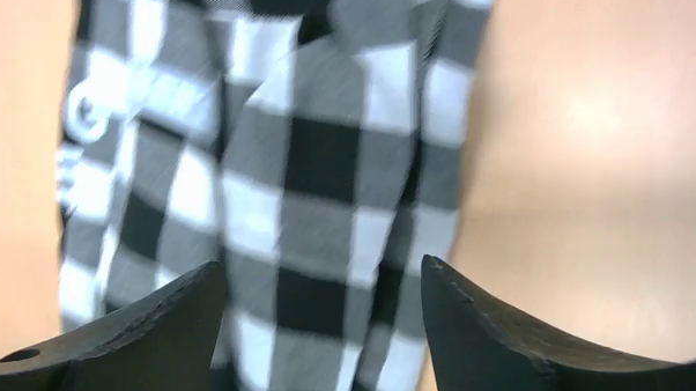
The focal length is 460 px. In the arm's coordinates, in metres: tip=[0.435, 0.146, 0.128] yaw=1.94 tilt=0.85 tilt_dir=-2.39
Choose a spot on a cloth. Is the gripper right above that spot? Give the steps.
Cloth: at (269, 80)
Going straight down, the gripper lands at: (394, 231)
Gap right in the picture ≈ -0.057 m
Gap up in the picture ≈ 0.076 m
Picture right, in the arm's axes = (cos(yaw), sin(yaw)) = (cos(1.94), sin(1.94)) = (-0.361, 0.933)
Picture up, in the arm's axes = (-sin(yaw), cos(yaw)) = (-0.933, -0.361)
Move = gap right × picture right + gap up × picture up = -0.057 × (-0.361, 0.933) + 0.076 × (-0.933, -0.361) = (-0.050, -0.081) m
New position = tip + move = (0.435, 0.146) + (-0.050, -0.081) = (0.385, 0.065) m
Length of the move = √((-0.050)² + (-0.081)²) = 0.095 m
Lined up (within 0.02 m)? 0.095 ≥ 0.02, so no
